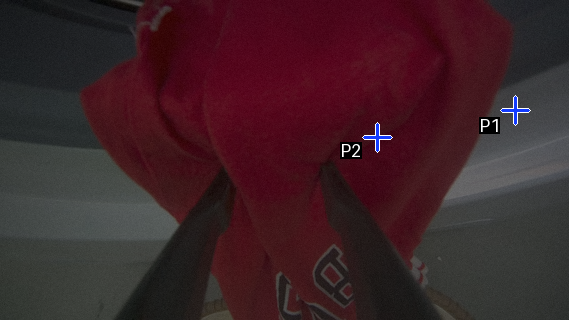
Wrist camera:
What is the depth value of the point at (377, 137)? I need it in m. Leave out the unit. 0.092
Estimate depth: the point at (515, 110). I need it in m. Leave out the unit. 0.087
